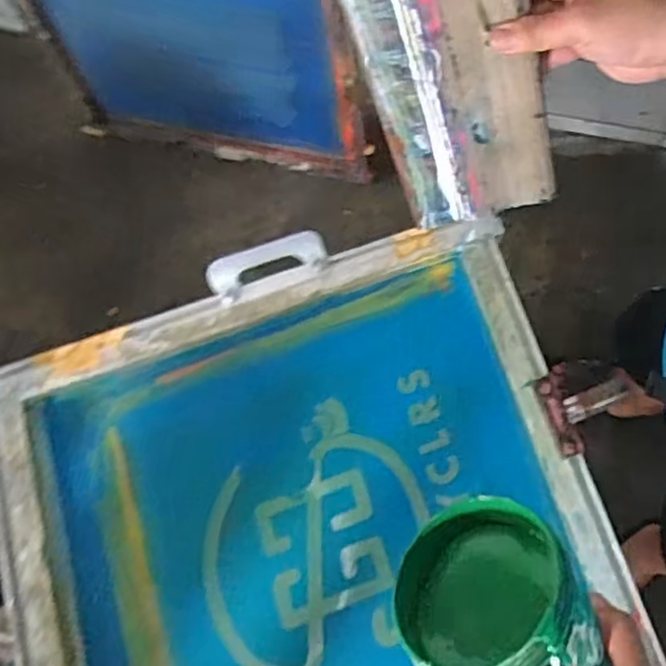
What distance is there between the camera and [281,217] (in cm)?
153.6

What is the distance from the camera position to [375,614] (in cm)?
71.1

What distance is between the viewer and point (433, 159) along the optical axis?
1.729ft

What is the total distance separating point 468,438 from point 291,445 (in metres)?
0.185

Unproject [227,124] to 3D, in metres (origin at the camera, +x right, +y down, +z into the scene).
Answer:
(-0.208, -0.447, 1.458)

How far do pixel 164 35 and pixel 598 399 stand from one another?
1024 millimetres

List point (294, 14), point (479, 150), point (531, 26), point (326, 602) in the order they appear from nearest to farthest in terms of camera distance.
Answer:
point (531, 26), point (479, 150), point (326, 602), point (294, 14)

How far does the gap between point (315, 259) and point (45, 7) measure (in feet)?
2.938

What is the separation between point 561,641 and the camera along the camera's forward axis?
382 millimetres

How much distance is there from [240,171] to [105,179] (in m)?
0.320

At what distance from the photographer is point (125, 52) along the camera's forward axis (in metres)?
1.339

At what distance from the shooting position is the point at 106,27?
1290 millimetres

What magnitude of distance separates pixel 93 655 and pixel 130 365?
0.877 feet

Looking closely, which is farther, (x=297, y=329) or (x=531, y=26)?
(x=297, y=329)

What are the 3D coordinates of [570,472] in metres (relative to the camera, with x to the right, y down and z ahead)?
(0.242, 0.138, 0.671)

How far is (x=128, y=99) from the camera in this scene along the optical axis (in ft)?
4.841

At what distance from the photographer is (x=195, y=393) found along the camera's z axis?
776 mm

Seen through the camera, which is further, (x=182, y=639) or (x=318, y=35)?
(x=318, y=35)

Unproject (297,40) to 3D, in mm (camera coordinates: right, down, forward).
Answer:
(-54, -509, 1149)

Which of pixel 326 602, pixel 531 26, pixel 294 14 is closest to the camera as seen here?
pixel 531 26

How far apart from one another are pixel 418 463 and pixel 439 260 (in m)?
0.216

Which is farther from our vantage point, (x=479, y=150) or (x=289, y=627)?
(x=289, y=627)

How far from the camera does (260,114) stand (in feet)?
4.565
